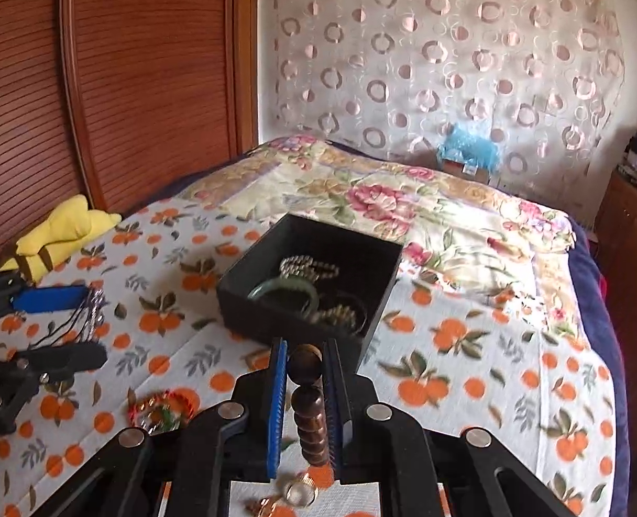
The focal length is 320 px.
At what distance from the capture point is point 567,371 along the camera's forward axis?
0.245 meters

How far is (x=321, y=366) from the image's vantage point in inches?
4.42

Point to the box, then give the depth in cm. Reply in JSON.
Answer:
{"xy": [285, 320], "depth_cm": 23.5}

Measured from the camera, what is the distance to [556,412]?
21.2cm

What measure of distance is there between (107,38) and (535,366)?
45.59 inches

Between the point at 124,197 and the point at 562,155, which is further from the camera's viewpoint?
the point at 562,155

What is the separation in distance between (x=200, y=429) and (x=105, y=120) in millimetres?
1008

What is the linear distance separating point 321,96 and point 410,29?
2.517 ft

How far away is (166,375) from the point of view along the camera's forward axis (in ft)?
0.783

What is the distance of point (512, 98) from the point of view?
1.483m

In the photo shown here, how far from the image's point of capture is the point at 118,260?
35.5 cm

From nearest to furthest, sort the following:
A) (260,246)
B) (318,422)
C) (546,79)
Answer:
(318,422) → (260,246) → (546,79)

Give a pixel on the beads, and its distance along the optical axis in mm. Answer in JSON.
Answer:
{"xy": [306, 368], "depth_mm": 111}

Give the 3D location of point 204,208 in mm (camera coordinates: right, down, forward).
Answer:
(-169, -75, 455)

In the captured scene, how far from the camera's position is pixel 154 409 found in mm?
213

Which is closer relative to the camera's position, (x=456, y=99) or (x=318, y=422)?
(x=318, y=422)

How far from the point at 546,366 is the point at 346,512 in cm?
23.8

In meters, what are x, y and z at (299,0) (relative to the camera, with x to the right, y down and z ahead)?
(-0.098, -1.706, 1.620)

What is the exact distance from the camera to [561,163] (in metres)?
1.479
